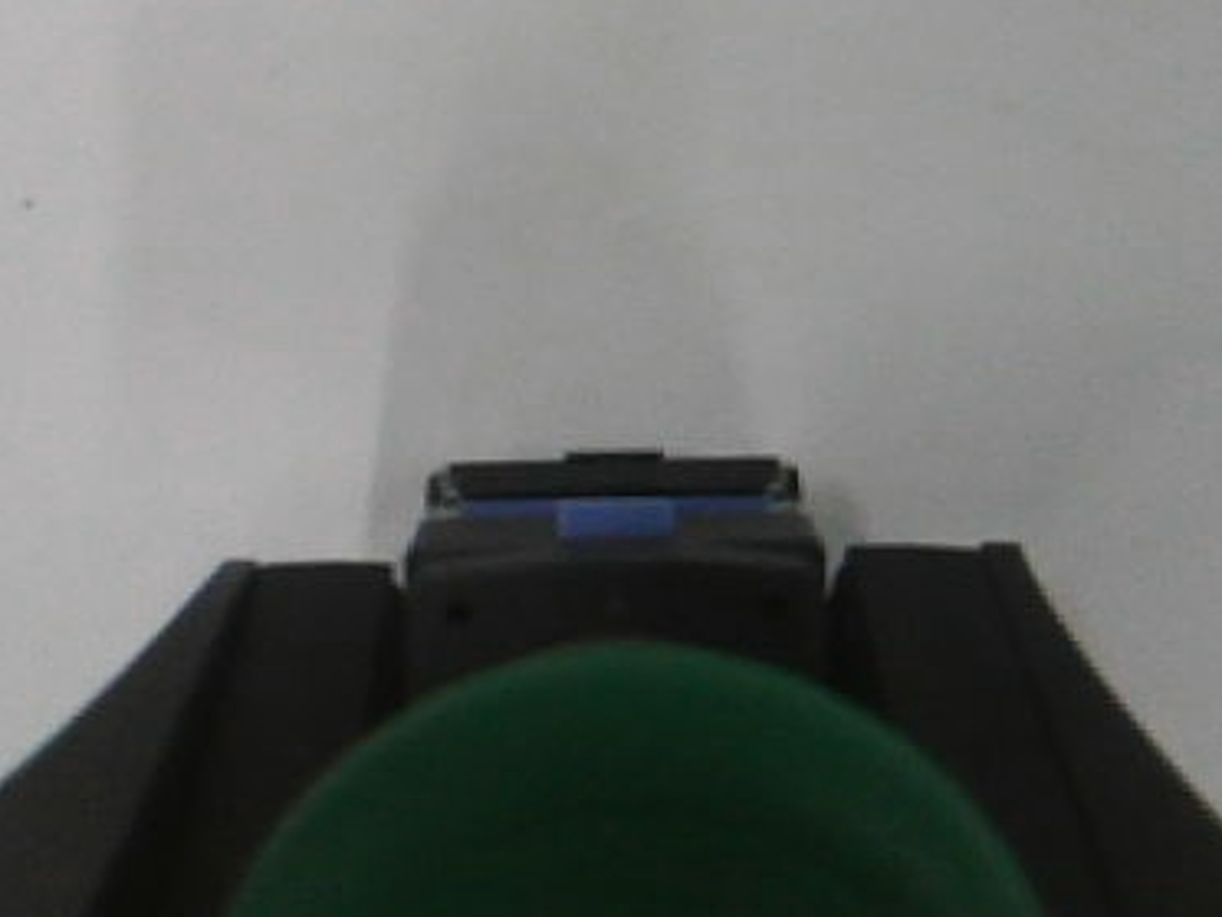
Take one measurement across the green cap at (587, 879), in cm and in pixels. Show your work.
Physical size ≈ 3.5 cm
Edge pixels: (248, 879), (1023, 879)
Size in pixels = 1023 - 248 = 775 px
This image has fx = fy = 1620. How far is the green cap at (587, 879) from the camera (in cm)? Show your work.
Distance = focal length × physical size / size in pixels = 1620 × 3.5 / 775 = 7.3 cm
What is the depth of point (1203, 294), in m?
0.150
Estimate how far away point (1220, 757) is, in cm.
15.1
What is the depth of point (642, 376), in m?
0.151
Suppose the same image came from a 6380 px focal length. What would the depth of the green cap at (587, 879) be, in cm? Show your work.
Distance = focal length × physical size / size in pixels = 6380 × 3.5 / 775 = 28.8 cm
